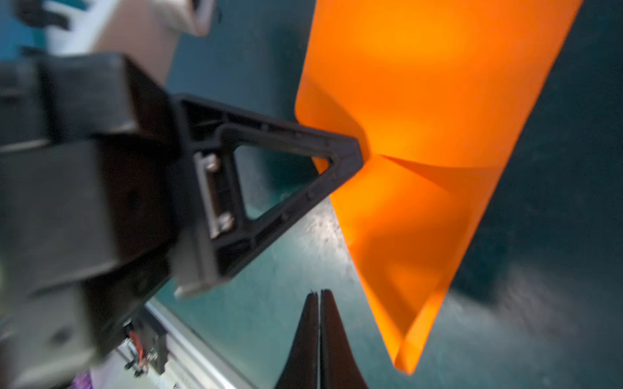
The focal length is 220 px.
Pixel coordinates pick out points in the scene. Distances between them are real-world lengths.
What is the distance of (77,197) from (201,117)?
0.133ft

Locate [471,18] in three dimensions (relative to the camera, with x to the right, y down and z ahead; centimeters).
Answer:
(5.9, -5.7, 8.2)

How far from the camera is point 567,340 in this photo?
0.276 ft

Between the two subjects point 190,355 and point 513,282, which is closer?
point 513,282

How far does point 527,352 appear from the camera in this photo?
0.298ft

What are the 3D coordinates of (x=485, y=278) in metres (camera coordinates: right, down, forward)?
(0.074, 0.040, 0.094)

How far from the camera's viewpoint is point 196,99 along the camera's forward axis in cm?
7.2

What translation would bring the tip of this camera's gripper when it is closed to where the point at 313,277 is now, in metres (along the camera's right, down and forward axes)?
(0.001, 0.009, 0.047)

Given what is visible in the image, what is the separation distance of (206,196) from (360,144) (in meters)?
0.07

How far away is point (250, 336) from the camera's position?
0.19 metres

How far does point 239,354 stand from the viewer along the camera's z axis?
0.20m

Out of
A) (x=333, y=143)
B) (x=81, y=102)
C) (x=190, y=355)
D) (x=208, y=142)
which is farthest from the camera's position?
(x=190, y=355)

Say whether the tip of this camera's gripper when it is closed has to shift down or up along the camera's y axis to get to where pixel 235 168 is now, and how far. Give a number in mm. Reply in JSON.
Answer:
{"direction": "up", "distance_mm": 55}

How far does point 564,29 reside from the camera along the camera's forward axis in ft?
0.23

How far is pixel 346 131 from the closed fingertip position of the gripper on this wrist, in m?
0.08

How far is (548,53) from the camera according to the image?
74 millimetres

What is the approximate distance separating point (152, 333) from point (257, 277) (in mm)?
225

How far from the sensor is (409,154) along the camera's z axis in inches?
3.46

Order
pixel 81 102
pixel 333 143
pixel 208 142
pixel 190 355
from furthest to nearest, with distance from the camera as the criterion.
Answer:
pixel 190 355 → pixel 333 143 → pixel 208 142 → pixel 81 102

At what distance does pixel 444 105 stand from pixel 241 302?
0.20m

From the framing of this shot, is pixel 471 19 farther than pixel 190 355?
No

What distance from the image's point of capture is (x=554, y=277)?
8.3 cm

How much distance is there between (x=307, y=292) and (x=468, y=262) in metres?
0.10

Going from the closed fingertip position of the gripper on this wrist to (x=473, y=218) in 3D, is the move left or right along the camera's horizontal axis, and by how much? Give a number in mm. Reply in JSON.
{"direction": "right", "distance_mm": 63}

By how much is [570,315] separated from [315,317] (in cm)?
9.7

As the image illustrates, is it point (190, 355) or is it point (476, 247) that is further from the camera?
point (190, 355)

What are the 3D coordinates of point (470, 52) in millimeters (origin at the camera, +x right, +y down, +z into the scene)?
(60, -46, 84)
